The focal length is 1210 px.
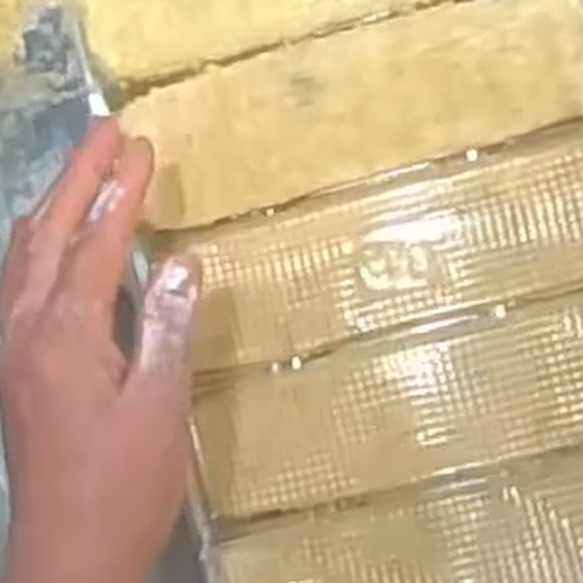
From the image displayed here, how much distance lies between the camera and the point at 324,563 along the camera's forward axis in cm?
47.5

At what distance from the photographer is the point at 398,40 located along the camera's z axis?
1.518 ft

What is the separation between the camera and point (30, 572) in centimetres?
39.2

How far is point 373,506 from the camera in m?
0.476

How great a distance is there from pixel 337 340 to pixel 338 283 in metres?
0.023

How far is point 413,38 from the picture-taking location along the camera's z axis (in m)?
0.462

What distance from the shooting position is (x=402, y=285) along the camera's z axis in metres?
0.476

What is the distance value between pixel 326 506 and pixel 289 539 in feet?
0.064

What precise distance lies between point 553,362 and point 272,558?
135mm

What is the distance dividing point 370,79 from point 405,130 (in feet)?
0.077

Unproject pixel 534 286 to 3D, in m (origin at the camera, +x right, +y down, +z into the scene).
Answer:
(0.095, -0.002, 0.469)

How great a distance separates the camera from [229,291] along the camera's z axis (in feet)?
1.591

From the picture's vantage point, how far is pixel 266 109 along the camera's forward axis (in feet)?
1.545

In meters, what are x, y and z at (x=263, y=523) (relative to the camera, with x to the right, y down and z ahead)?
(-0.011, 0.093, 0.483)

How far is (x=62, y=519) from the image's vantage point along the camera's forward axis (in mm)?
389

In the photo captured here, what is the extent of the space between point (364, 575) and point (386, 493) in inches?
1.31

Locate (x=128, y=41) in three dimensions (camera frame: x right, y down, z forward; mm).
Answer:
(-65, -100, 487)

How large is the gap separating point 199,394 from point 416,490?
9.5cm
